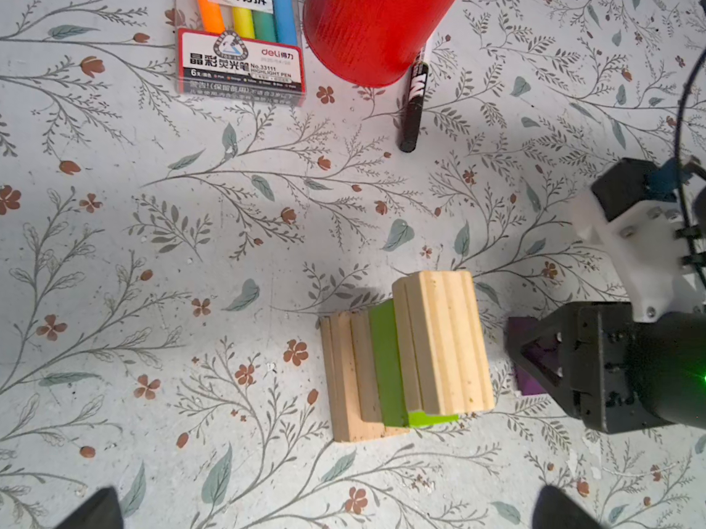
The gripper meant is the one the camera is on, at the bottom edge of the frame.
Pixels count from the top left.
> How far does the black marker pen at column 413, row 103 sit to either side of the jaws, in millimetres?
Right: 78 millimetres
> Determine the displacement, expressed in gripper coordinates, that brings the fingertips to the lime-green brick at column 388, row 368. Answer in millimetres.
Right: 34 millimetres, down: 51 millimetres, forward: 113 millimetres
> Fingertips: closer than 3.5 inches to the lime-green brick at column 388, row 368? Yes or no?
No
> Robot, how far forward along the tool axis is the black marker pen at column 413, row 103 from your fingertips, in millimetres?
Approximately 316 millimetres
